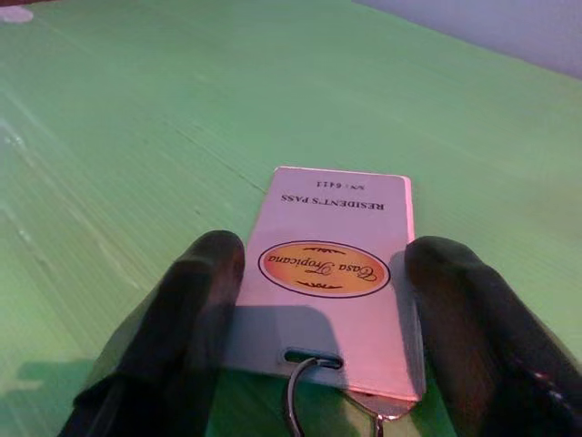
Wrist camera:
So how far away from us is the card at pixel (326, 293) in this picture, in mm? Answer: 105 millimetres
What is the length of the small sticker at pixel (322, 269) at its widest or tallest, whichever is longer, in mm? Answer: 39 millimetres
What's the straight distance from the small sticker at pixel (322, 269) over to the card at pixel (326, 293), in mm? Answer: 9 millimetres
